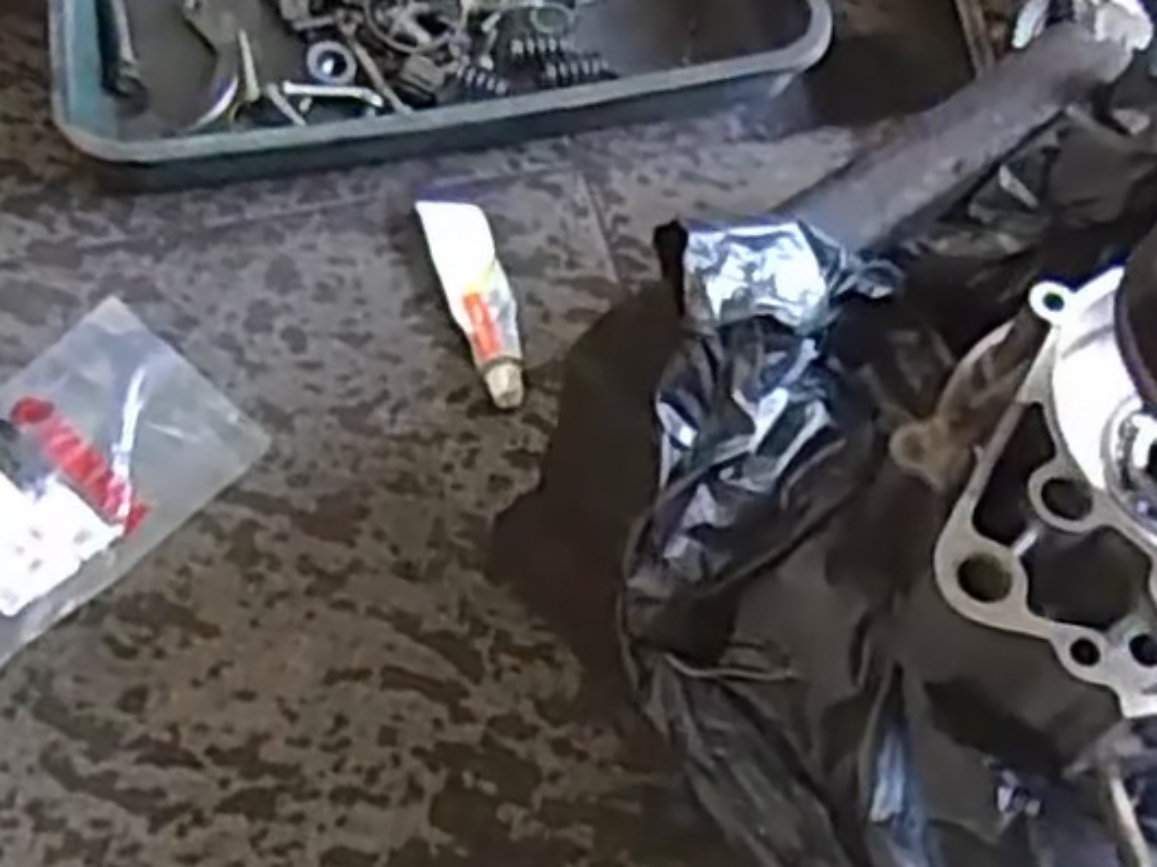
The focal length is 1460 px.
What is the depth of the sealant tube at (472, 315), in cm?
63.3
